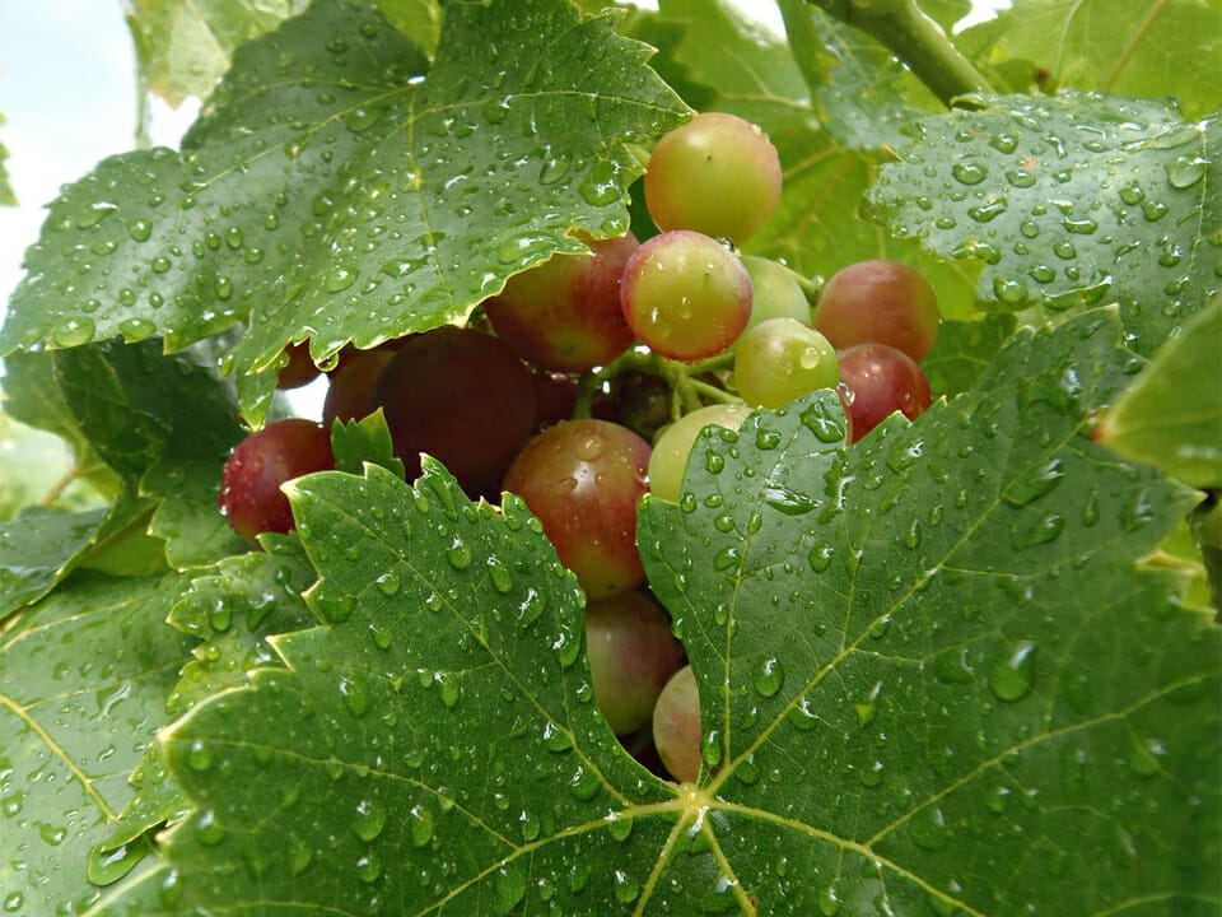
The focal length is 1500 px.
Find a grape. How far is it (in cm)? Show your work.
Position in the image: (587, 498)
Edges: (564, 423), (615, 594)
Apparent span = √((615 - 564)² + (594 - 423)²) = 178 px
Physical span ≈ 2.1 cm
Distance = focal length × physical span / apparent span = 1500 × 2.1 / 178 = 17.7 cm
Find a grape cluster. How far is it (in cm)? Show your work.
Position in the image: (623, 394)
Edges: (246, 536), (887, 261)
Apparent span = √((887 - 246)² + (536 - 261)²) = 697 px
Physical span ≈ 8.6 cm
Distance = focal length × physical span / apparent span = 1500 × 8.6 / 697 = 18.5 cm
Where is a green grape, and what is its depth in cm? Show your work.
Position in the image: (714, 177)
Edges: (646, 184), (780, 172)
Apparent span = √((780 - 646)² + (184 - 172)²) = 135 px
Physical span ≈ 1.7 cm
Distance = focal length × physical span / apparent span = 1500 × 1.7 / 135 = 18.9 cm
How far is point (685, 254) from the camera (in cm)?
17.7
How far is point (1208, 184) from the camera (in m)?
0.171
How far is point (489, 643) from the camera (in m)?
0.158
